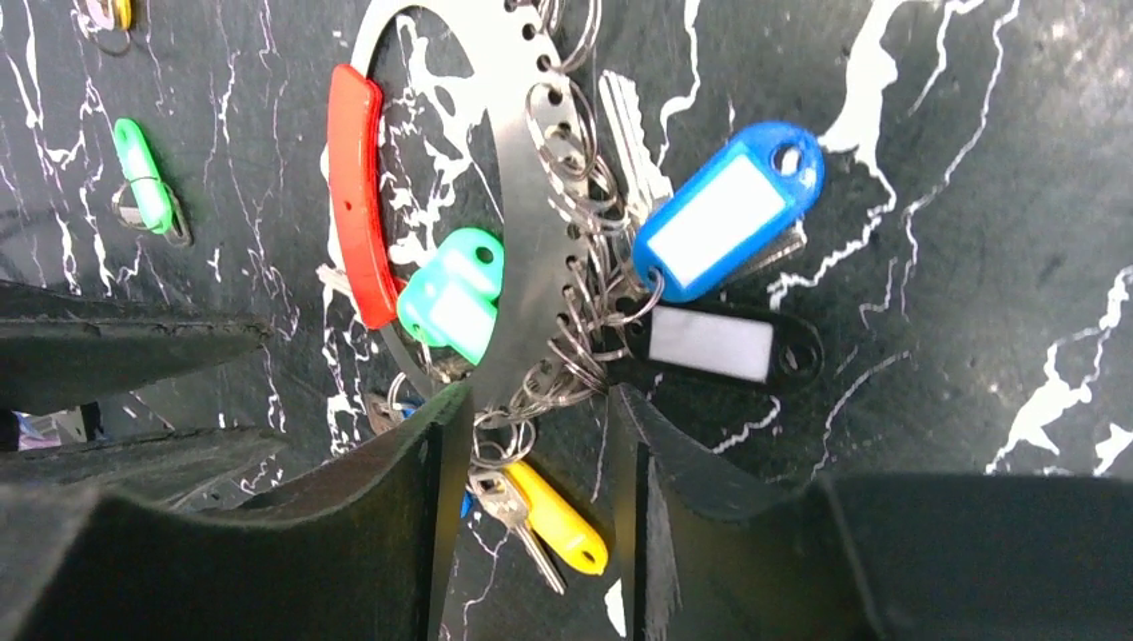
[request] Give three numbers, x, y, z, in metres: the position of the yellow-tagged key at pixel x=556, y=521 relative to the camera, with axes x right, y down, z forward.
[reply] (-0.004, 0.064, 0.189)
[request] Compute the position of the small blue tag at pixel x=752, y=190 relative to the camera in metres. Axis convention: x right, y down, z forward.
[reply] (0.040, -0.029, 0.124)
